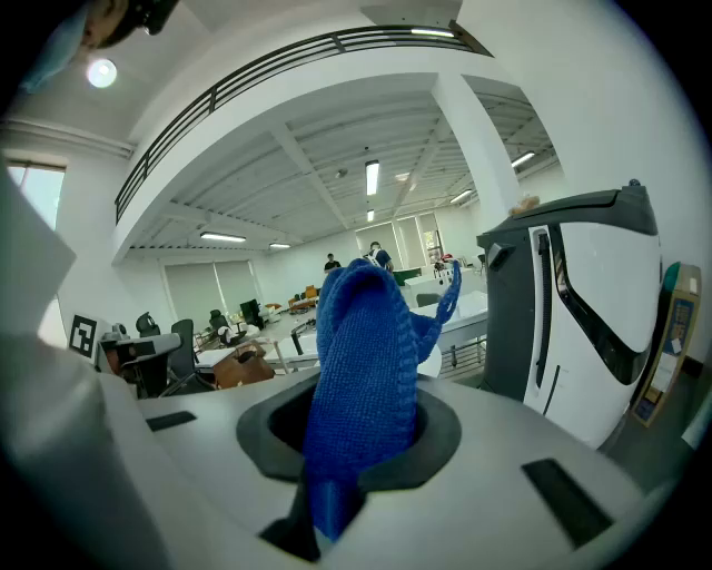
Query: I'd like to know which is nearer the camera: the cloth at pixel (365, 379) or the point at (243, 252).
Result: The cloth at pixel (365, 379), it seems.
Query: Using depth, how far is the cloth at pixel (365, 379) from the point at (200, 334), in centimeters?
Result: 516.5 centimeters or so.
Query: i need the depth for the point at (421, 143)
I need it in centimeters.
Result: It's 206.4 centimeters away.
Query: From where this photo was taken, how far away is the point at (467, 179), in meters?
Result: It's 3.498 meters away.
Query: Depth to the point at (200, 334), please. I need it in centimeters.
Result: 326.7 centimeters or so.
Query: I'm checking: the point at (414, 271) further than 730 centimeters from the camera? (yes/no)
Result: No
